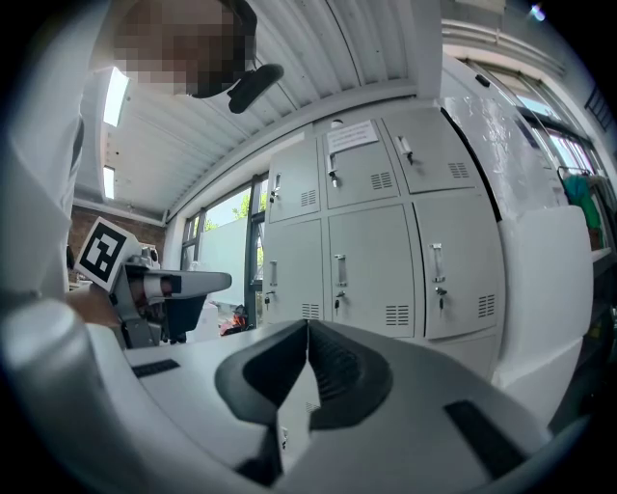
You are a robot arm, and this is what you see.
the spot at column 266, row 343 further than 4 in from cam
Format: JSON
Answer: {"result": false}
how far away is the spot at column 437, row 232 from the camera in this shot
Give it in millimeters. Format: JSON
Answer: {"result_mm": 360}
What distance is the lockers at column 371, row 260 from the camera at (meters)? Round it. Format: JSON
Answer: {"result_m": 0.44}
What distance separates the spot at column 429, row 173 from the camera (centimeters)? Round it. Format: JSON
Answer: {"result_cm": 38}
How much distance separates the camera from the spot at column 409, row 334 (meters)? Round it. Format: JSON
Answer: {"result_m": 0.35}
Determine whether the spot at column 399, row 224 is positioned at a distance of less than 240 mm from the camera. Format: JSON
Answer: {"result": false}
